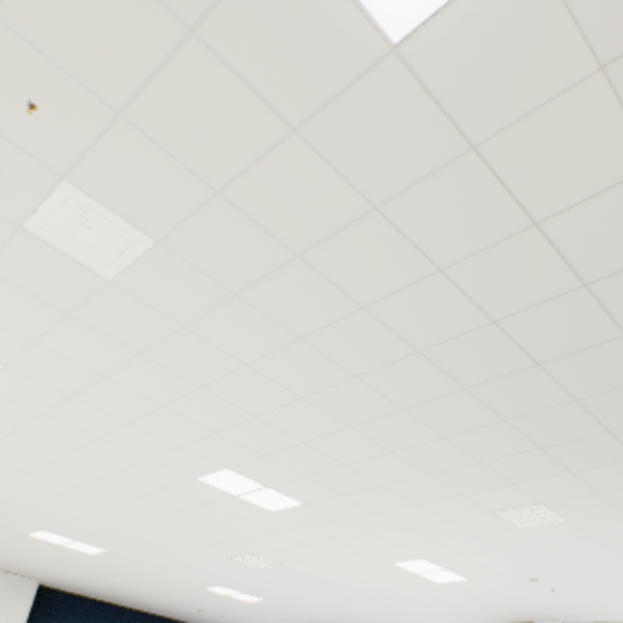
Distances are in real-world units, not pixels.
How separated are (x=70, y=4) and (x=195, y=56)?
1.42 feet

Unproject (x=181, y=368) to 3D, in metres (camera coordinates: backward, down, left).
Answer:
(-4.15, 0.40, 0.87)

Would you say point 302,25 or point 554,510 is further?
point 554,510

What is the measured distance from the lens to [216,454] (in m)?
5.22

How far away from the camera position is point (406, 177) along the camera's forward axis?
270 cm

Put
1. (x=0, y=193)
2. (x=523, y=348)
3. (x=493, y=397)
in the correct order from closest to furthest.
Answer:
(x=0, y=193)
(x=523, y=348)
(x=493, y=397)

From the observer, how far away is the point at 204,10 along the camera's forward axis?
2283 millimetres

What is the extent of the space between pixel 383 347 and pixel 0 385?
9.75 ft

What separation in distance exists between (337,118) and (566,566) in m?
6.07

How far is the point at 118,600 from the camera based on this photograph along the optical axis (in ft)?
37.8

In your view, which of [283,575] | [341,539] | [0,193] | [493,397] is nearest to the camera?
[0,193]

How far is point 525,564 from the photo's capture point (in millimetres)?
6644

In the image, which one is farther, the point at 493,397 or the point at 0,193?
the point at 493,397

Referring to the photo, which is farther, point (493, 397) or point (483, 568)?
point (483, 568)

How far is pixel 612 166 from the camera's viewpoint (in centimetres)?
252

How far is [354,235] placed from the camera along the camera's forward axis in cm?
299

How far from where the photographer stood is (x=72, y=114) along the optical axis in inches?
106

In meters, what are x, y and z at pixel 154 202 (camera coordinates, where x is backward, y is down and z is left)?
(-3.00, -0.48, 0.72)

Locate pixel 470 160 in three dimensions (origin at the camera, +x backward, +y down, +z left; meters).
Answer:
(-2.59, -0.58, -0.64)

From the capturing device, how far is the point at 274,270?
3.26m

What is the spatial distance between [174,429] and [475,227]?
10.1 ft

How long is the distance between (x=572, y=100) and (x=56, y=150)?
2095 mm

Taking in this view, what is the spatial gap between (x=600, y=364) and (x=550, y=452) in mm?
1193
